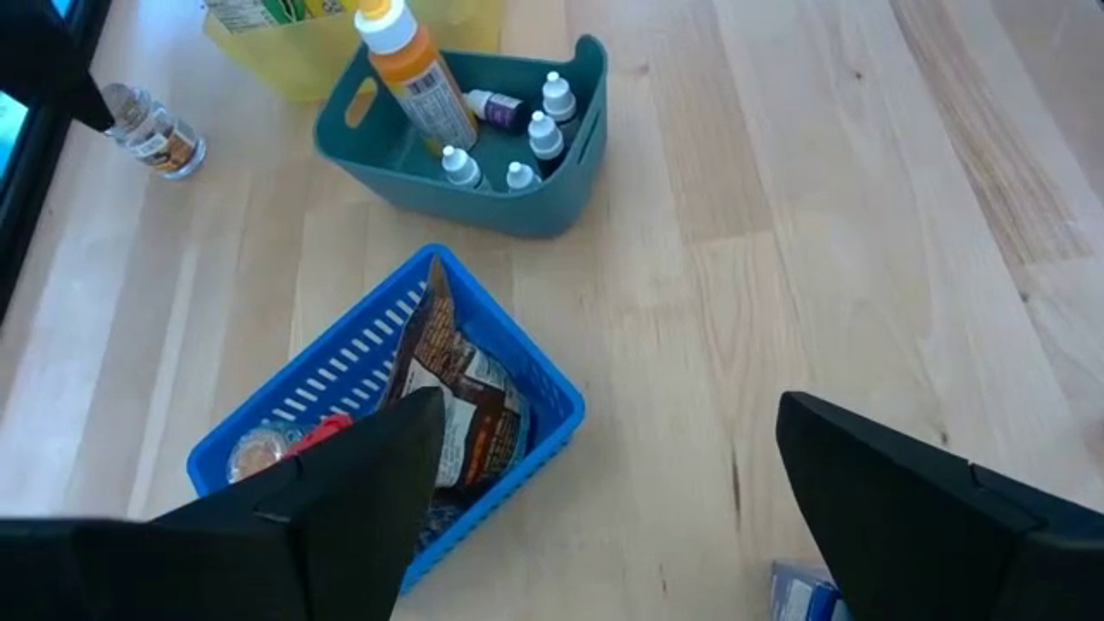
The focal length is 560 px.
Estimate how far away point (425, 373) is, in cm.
20.0
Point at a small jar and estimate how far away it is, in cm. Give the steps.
Position in the image: (150, 131)
Endpoints: (131, 152), (164, 110)
Span in the image = √((164 − 131)² + (152 − 110)²) = 53 px
True span ≈ 3.7 cm
Depth = focal length × true span ÷ span in the image = 560 × 3.7 ÷ 53 = 39.1 cm
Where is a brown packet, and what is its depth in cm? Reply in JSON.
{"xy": [439, 361], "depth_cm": 21.0}
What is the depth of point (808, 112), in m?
0.308
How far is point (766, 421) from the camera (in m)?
0.254
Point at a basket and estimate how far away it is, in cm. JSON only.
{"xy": [332, 382], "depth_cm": 27.4}
